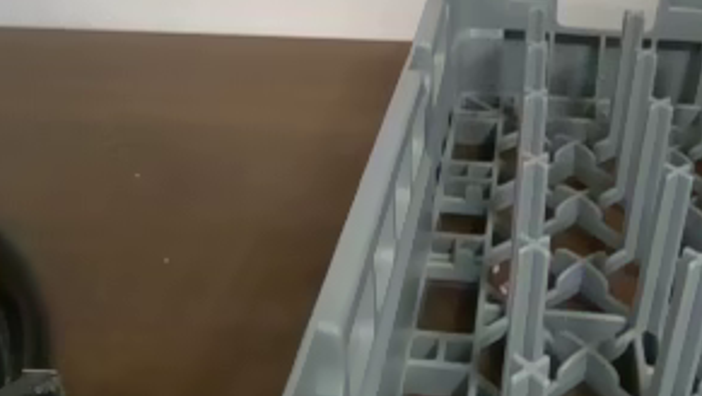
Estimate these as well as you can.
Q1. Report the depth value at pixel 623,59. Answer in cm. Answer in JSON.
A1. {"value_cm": 42.6}

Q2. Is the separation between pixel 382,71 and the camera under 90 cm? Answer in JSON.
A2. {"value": true}

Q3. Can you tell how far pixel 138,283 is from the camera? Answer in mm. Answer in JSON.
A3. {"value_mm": 390}

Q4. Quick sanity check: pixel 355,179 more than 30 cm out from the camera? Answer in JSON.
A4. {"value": true}

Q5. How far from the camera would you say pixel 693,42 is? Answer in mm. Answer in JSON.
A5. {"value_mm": 438}

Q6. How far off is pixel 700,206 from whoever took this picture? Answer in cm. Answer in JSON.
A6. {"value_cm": 40.7}

